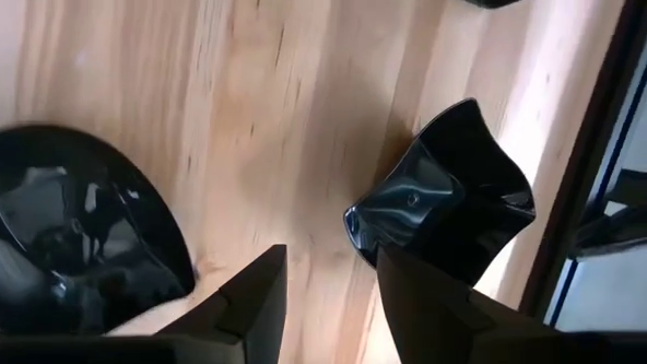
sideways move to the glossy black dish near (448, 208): right: 6.8 centimetres
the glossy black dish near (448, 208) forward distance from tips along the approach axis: 8.1 centimetres
